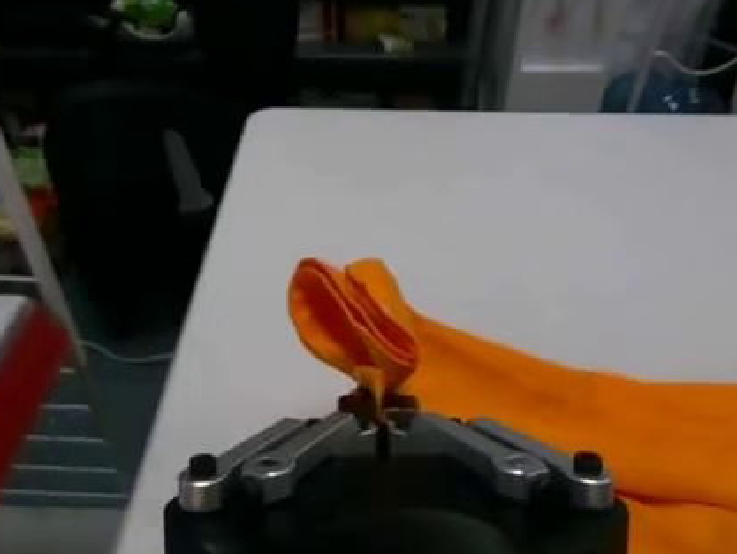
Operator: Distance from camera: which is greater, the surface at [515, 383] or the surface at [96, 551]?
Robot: The surface at [96, 551]
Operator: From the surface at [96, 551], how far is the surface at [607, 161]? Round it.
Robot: 25 inches
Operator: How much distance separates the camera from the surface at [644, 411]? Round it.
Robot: 12 inches
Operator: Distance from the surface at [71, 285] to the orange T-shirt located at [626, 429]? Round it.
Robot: 59 inches
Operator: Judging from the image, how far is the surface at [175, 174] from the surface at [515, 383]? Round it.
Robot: 39 inches
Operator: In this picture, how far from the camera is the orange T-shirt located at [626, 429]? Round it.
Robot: 12 inches
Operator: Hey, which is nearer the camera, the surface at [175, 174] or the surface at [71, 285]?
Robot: The surface at [175, 174]
